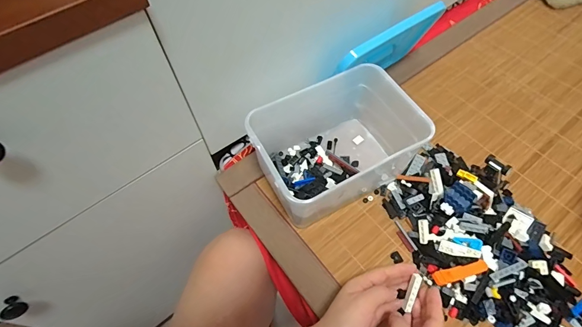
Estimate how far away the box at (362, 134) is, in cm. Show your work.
Endpoints: (265, 177), (412, 99)
Actual span ≈ 23.9 cm
Apparent span = √((412 - 265)² + (177 - 99)²) = 166 px
Focal length ≈ 330 px
Distance = focal length × actual span / apparent span = 330 × 23.9 / 166 = 47.5 cm
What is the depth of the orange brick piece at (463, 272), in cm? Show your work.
Endpoints: (433, 280), (486, 264)
Actual span ≈ 6.9 cm
Apparent span = √((486 - 433)² + (280 - 264)²) = 55 px
Distance = focal length × actual span / apparent span = 330 × 6.9 / 55 = 41.4 cm
